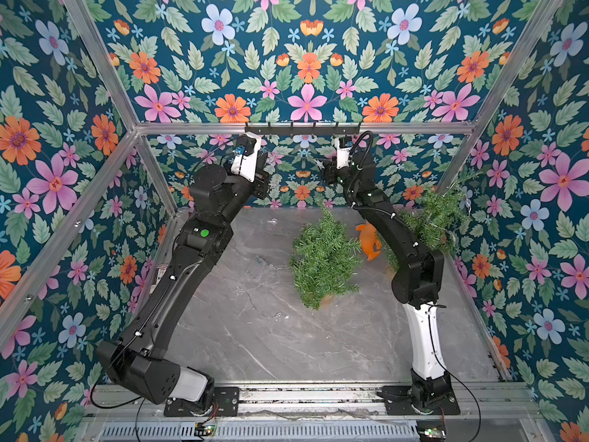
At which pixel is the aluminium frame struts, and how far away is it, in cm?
(141, 131), 94.6 cm
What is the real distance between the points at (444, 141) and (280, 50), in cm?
67.5
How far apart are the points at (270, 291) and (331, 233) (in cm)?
39.7
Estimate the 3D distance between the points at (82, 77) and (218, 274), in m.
0.713
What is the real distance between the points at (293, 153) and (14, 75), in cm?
76.7
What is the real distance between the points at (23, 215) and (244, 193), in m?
0.483
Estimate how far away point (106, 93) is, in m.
0.833
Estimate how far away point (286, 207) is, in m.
1.257
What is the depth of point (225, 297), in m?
0.964
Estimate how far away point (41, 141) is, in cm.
62.2
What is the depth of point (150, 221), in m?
1.096
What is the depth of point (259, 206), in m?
1.255
